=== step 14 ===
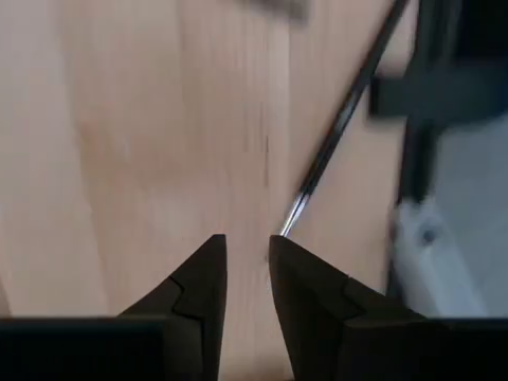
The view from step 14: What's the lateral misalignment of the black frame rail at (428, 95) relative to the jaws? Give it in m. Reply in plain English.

The side-to-side move that centers the gripper on the black frame rail at (428, 95) is 0.092 m to the right.

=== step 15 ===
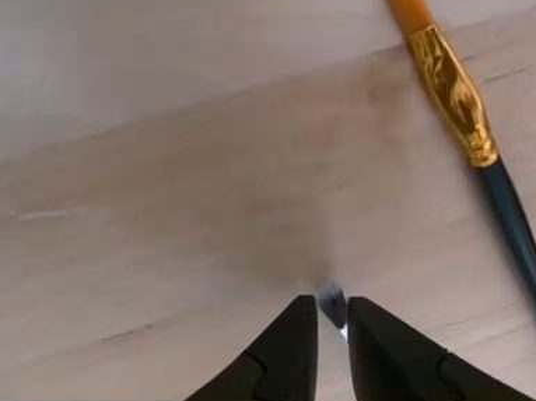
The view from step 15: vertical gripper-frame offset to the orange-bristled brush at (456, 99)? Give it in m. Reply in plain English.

The TCP, moving up or down in the tool frame to center on the orange-bristled brush at (456, 99), needs to go 0.051 m up.

